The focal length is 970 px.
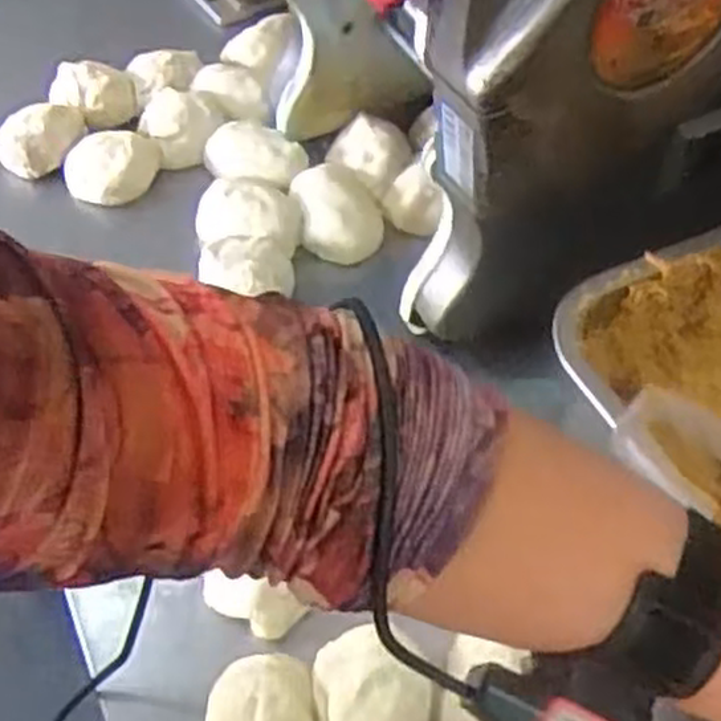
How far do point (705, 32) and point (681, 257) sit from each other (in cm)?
12.3

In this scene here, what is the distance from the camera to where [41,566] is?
0.285 metres

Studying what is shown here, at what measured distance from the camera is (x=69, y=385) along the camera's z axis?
10.24 inches

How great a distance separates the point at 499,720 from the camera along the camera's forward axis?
0.345 meters

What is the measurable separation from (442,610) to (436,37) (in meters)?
0.288

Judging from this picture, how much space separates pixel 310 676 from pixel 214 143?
17.43 inches

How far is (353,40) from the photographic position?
0.747m

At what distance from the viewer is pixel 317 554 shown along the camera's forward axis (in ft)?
1.068

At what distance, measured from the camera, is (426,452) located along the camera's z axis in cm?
31.5

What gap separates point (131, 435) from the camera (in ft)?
0.891

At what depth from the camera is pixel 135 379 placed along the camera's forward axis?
0.895 feet

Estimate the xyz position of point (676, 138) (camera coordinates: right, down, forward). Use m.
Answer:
(0.191, -0.136, 0.600)

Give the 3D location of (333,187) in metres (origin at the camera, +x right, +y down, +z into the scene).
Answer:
(-0.022, -0.134, 0.745)

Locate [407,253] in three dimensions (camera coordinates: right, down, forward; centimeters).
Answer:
(3.5, -8.2, 74.2)

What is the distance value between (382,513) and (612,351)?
12.10 inches

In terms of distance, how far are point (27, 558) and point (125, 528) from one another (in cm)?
2.9

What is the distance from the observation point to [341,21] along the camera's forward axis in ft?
2.393
